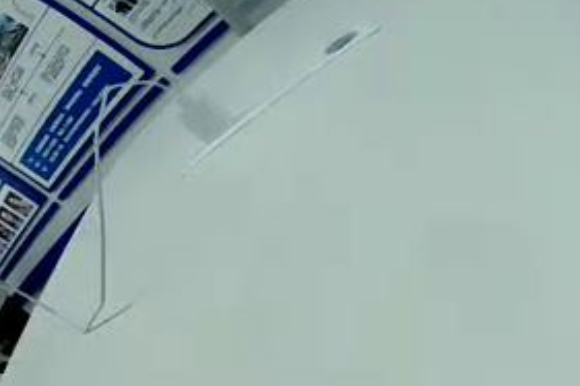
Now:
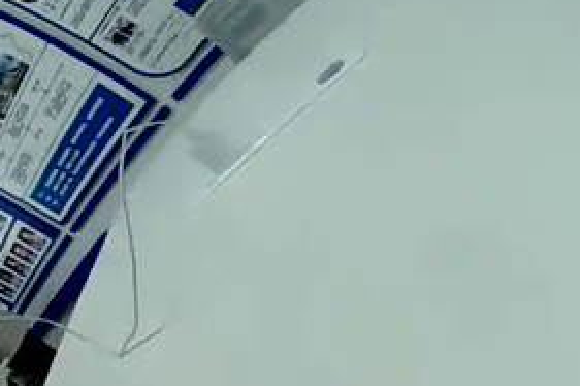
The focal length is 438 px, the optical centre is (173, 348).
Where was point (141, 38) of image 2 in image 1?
[145, 7]
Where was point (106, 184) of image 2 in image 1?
[97, 153]
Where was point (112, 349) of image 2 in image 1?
[78, 325]
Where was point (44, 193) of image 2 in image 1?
[33, 158]
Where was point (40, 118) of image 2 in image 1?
[35, 82]
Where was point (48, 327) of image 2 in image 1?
[23, 298]
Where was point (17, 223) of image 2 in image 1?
[5, 188]
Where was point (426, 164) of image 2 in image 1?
[446, 142]
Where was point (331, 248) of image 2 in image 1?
[328, 228]
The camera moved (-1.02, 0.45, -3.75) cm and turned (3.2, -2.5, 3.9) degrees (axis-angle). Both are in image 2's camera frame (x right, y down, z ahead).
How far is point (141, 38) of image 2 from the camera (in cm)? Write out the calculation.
Match in image 1: (145, 7)
Lens distortion: too large to triangulate
Estimated depth ≈ 174.7 cm
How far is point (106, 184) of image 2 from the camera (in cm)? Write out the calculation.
Match in image 1: (97, 153)
Lens distortion: too large to triangulate
Estimated depth ≈ 255.9 cm
